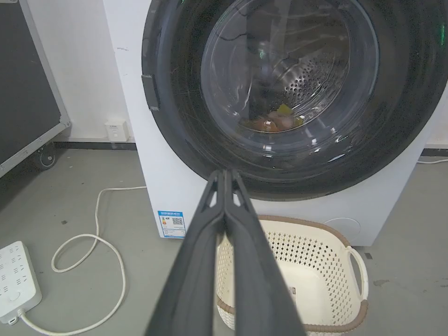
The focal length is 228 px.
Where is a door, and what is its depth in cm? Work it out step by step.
Location: (406, 116)
Edges: (155, 100), (438, 100)
Size in pixels = 438 - 155 = 283 px
Actual size ≈ 47.3 cm
Depth = focal length · actual size / size in pixels = 228 · 47.3 / 283 = 38.1 cm
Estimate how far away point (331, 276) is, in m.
0.54
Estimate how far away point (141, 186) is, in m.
0.92
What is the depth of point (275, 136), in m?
0.49
